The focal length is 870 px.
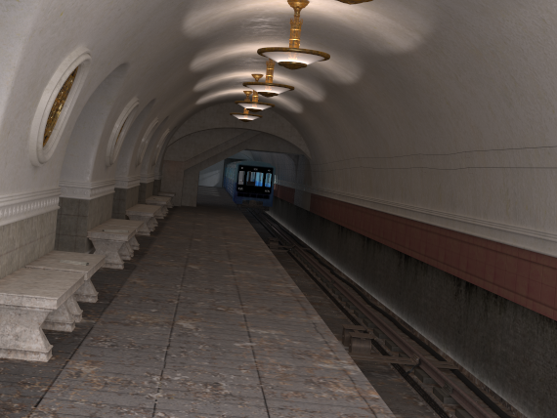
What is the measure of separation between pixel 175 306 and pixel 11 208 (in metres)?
2.99

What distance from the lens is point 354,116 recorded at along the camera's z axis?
19878 millimetres

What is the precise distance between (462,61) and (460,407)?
4.26 metres

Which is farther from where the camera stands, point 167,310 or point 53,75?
point 167,310

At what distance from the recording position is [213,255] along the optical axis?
1592cm

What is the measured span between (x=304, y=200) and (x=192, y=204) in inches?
172

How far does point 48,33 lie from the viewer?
654 centimetres

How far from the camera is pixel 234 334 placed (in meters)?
8.60

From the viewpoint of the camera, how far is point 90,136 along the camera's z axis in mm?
12340

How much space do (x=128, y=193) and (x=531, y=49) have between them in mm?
11509

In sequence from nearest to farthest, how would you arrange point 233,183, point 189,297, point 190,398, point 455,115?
point 190,398 → point 189,297 → point 455,115 → point 233,183

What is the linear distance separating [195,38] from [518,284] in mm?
5970

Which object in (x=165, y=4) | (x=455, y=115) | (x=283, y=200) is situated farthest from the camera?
(x=283, y=200)

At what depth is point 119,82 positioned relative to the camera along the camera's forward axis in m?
11.7

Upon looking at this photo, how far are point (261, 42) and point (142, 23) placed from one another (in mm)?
6536

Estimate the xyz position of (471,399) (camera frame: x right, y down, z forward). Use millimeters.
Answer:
(2211, 2197, 10492)

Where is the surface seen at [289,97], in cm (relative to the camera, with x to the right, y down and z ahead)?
(32, -321, 2484)

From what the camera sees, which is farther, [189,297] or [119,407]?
[189,297]

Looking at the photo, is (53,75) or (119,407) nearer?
(119,407)

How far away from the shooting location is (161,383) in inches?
253

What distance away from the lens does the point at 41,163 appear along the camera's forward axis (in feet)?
26.8

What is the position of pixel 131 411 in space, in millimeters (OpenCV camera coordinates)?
(-951, 1307, 5624)

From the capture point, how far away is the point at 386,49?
13182mm
